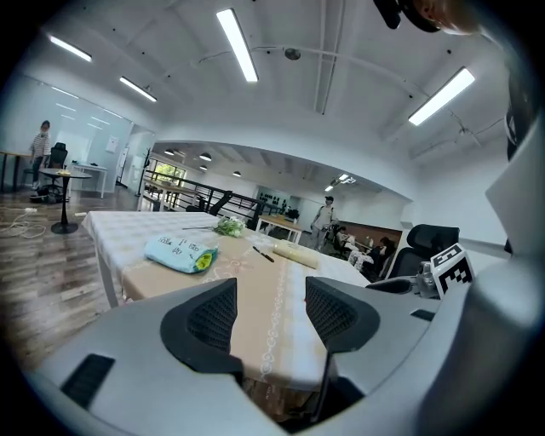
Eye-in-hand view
Input: Depth estimate for the pouch located at (x=182, y=253), please. Give it in inches. Roughly is fine. Digits only. It may not be in the frame, in which case answer "missing".
Output: 12
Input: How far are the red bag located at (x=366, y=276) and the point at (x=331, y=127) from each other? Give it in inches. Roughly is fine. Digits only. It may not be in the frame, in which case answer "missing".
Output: missing
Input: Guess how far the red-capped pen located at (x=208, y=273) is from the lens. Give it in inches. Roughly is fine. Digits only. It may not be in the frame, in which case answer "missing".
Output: missing
